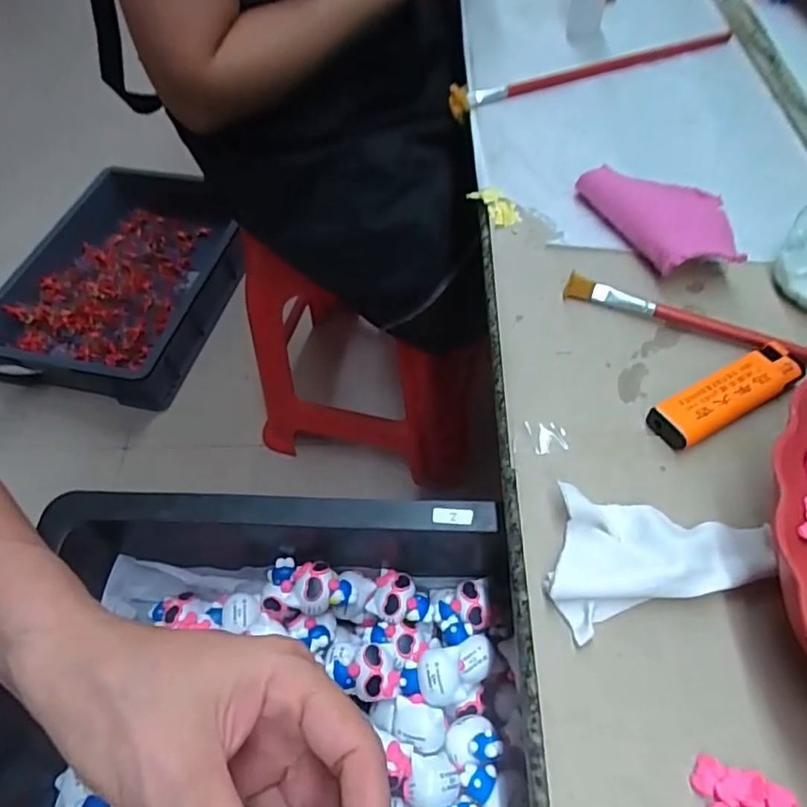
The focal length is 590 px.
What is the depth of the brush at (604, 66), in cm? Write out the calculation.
Edge pixels: (448, 100), (726, 43)
True size across the line of sight ≈ 22.7 cm
Size in the image = √((726 - 448)² + (100 - 43)²) = 284 px
Depth = focal length · true size / size in the image = 590 · 22.7 / 284 = 47.2 cm
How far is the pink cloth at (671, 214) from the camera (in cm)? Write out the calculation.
Edge pixels: (577, 194), (733, 235)
True size across the line of sight ≈ 9.6 cm
Size in the image = √((733 - 577)² + (235 - 194)²) = 161 px
Depth = focal length · true size / size in the image = 590 · 9.6 / 161 = 35.2 cm
